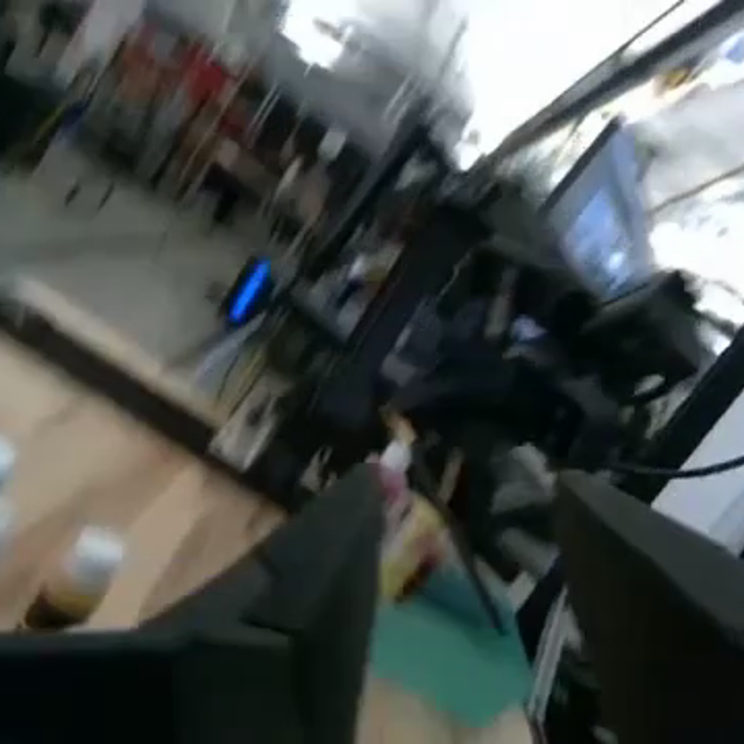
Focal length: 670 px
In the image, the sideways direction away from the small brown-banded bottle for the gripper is right.
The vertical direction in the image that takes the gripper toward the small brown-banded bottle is down.
